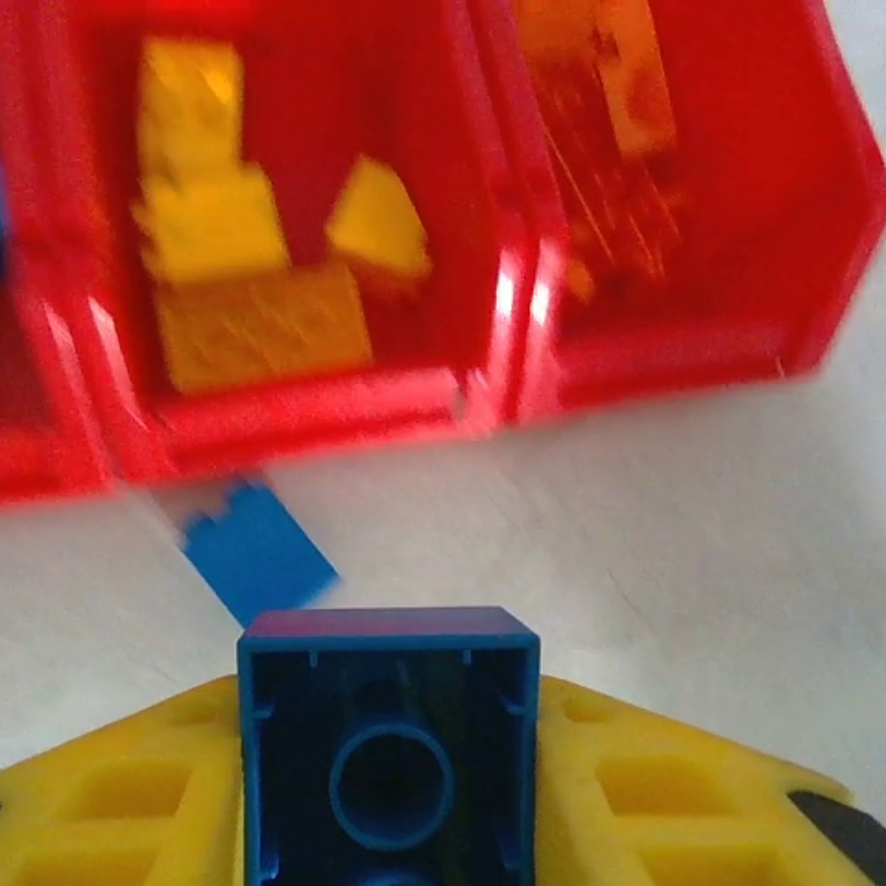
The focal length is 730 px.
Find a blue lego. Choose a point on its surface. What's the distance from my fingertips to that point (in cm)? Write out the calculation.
Where the fingertips would meet: at (388, 719), depth ~ 9.3 cm
Blue lego: at (390, 720), depth ~ 7.7 cm
Ahead = object depth - fingertip depth = 7.7 - 9.3 = -1.6 cm
Right of the fingertips ~ 0.0 cm
Down from the fingertips ~ -0.6 cm
Straight-line distance = sqrt(ahead**2 + right**2 + down**2) = sqrt((-1.6)**2 + 0.0**2 + (-0.6)**2) = 1.7 cm
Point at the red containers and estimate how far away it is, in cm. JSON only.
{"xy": [303, 416], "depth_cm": 21.3}
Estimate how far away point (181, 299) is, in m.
0.230
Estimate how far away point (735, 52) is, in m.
0.254
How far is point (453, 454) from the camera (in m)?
0.265
